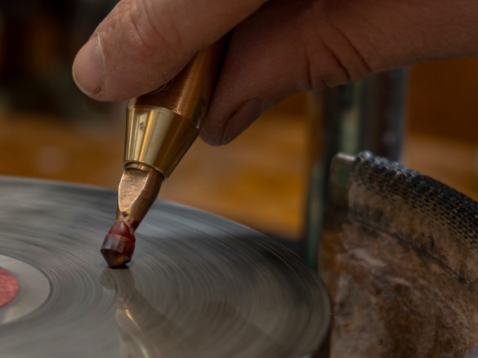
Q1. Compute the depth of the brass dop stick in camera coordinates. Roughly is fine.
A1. 39 cm.

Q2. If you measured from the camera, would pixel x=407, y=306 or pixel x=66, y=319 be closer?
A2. Pixel x=66, y=319.

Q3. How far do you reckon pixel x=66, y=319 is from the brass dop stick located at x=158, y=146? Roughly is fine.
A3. 5 cm.

